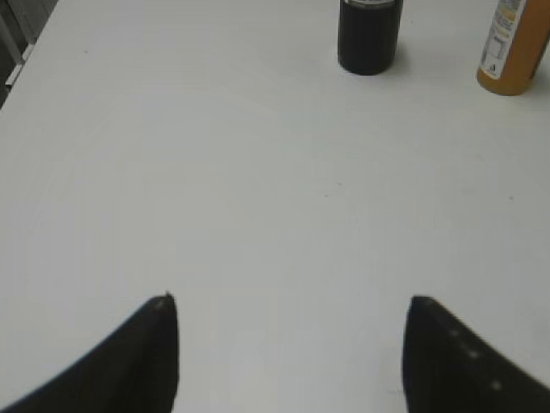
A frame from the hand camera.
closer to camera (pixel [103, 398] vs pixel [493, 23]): Pixel [103, 398].
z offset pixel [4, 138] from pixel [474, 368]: 370 millimeters.
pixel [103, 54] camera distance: 530 millimeters.
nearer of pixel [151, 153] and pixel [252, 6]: Pixel [151, 153].
